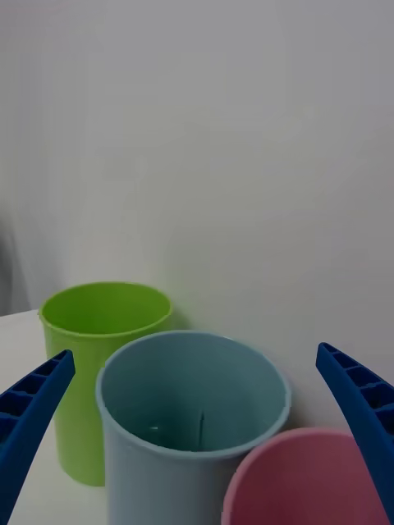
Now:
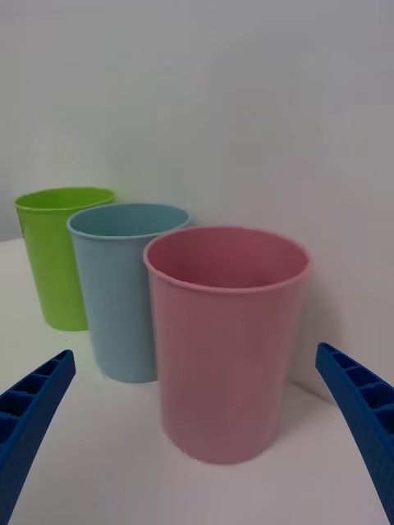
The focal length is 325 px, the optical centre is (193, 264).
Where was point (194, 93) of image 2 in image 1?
[311, 203]
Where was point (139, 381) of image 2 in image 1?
out of view
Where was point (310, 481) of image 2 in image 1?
out of view
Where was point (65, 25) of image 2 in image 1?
[139, 97]
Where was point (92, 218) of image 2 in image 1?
[137, 354]
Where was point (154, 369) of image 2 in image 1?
out of view
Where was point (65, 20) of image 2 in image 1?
[140, 91]
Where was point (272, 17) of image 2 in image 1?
out of view
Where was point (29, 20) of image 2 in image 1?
[101, 89]
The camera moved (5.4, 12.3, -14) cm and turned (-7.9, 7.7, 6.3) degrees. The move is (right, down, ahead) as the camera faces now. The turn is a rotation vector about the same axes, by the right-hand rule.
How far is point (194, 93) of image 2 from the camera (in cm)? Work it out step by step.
Same point in image 1: (311, 203)
Lens distortion: small
Corrected for the turn = (311, 203) rotated by (7.9, -7.7, -6.3) degrees = (257, 148)
Disparity in x = 257 - 194 = 63 px
Pixels from centre = 257 - 193 = 64 px
Depth = (focal length × move right - pixels from centre × move ahead) / disparity = (325 × 5.4 - 64 × (-14)) / 63 = (1755 - (-896)) / 63 = 2651 / 63 = 42.1 cm
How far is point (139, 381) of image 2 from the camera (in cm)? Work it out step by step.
Same point in image 1: out of view, so can't triangulate
Depth by eye ≈ 45.4 cm
